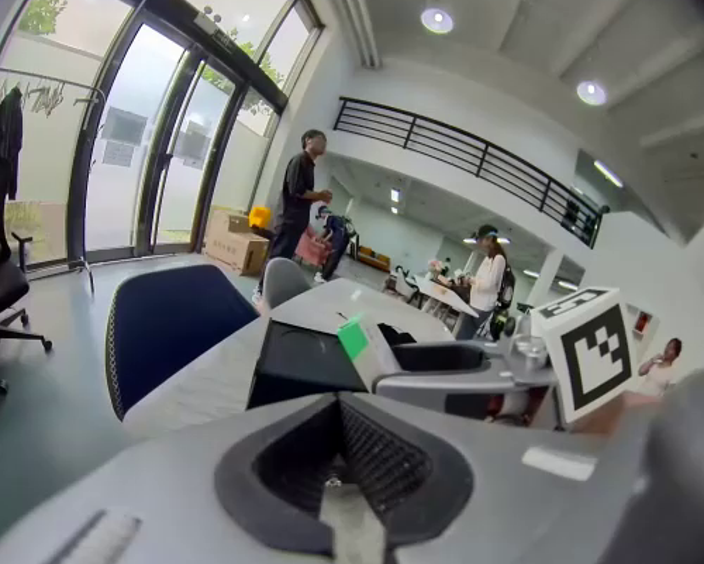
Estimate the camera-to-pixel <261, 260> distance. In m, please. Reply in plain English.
Approximately 2.62 m.
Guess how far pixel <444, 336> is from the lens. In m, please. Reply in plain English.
Around 0.89 m.
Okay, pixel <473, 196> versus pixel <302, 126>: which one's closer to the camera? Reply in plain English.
Pixel <302, 126> sits closer.
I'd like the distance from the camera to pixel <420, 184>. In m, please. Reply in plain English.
Roughly 4.23 m.
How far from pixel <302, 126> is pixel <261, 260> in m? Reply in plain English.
About 2.29 m apart.
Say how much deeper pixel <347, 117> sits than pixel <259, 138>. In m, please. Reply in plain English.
Roughly 1.01 m farther from the camera.
